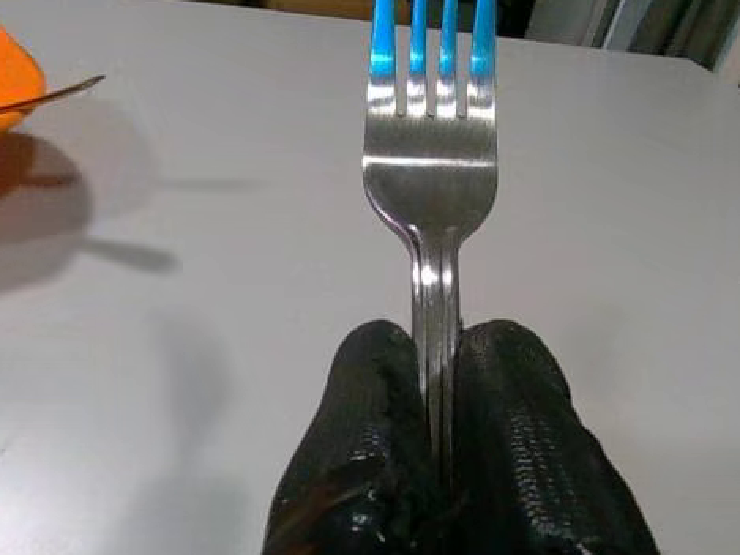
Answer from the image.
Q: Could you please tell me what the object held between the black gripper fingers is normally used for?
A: Picking up and eating food
Q: Identify the one closer to the camera: the point at 49,328 or the point at 133,499.
A: the point at 133,499
Q: Camera distance of the point at 111,273 (centimetres)? No need to be exact.
A: 31cm
Q: Camera-wise, the point at 186,503 or the point at 527,451, which is closer?
A: the point at 527,451
Q: Depth check: which is nearer the camera, the point at 14,201 or the fork at 429,186?
A: the fork at 429,186
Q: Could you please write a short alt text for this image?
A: A blue-tipped silver fork held upright by a black gripper over a pale table.
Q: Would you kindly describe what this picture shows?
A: Two black gripper fingers hold a shiny metal fork with blue-coloured tines above a pale surface, with part of an orange object and a thin metal item at the left edge.
